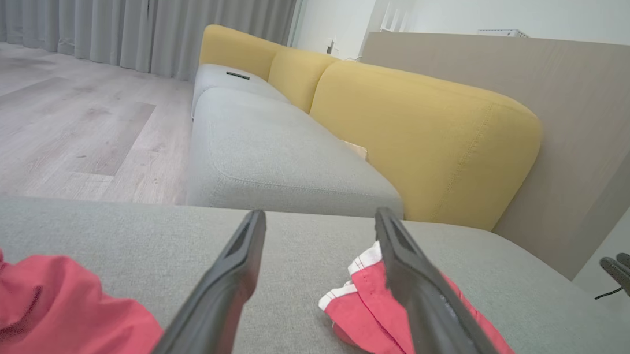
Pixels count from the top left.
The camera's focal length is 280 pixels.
What's the depth of point (308, 250) in this frame? Report lengths in cm. Answer: 35.5
Say which is more distant from the camera: point (355, 336) or point (308, 182). Answer: point (308, 182)
How far is point (355, 336) away from point (124, 60)? Report lengths in cm. Answer: 372.0
Find the depth of point (331, 327). Report lengths in cm. Answer: 25.3
Which of point (627, 231) and point (218, 4) is at the front, depth-wise? Answer: point (627, 231)
Give the depth of point (124, 60) relative to the camera. Report lengths in cm. Answer: 301.9
Any idea how far point (308, 182) is from point (218, 4)? Report lengths in cm. Answer: 326.7
What distance separates point (627, 231) from point (331, 327)? Report lengths in cm. Answer: 106.6
